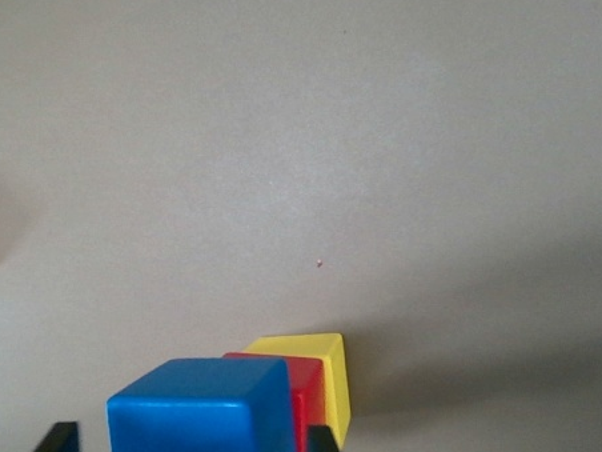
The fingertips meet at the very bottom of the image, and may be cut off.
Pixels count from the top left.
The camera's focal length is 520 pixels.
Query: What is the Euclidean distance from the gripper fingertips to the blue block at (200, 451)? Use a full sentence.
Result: The gap from the gripper tips to the blue block at (200, 451) is around 0.011 meters.
